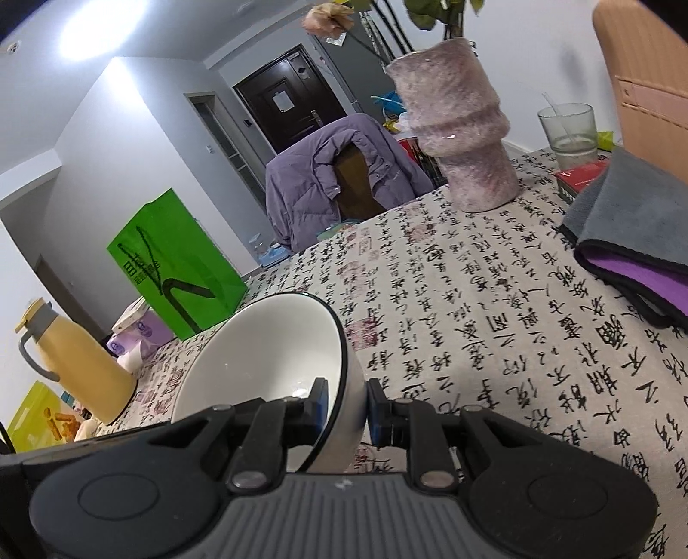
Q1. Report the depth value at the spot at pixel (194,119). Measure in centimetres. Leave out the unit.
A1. 274.0

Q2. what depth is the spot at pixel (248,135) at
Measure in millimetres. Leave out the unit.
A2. 3903

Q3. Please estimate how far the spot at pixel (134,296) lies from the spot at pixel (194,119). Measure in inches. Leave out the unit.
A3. 85.5

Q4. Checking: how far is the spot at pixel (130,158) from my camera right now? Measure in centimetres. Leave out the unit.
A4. 230.7

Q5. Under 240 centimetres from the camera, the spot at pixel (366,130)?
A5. yes

